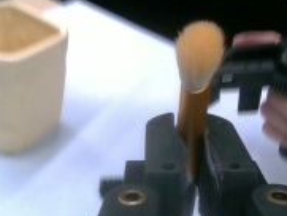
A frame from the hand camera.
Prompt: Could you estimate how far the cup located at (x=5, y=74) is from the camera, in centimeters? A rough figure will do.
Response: about 27 centimeters

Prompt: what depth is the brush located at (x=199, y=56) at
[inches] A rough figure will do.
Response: about 3 inches

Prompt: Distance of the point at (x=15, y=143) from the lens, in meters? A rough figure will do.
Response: about 0.32 meters

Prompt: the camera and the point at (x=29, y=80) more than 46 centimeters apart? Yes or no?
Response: no

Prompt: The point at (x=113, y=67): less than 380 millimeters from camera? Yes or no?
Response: no

